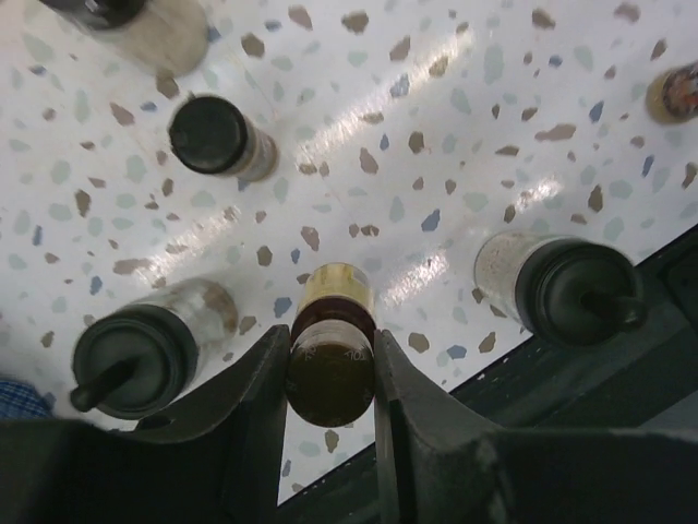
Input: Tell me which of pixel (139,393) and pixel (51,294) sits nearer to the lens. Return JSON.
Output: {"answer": "pixel (139,393)"}
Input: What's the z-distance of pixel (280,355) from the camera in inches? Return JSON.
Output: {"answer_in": 4.6}
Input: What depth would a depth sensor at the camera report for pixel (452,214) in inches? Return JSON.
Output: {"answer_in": 13.0}
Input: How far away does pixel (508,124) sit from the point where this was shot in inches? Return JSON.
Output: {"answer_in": 12.6}
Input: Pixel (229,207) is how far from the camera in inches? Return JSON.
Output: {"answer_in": 12.9}
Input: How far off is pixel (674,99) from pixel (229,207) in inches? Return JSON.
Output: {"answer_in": 13.0}
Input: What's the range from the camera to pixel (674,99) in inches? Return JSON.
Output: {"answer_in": 11.6}
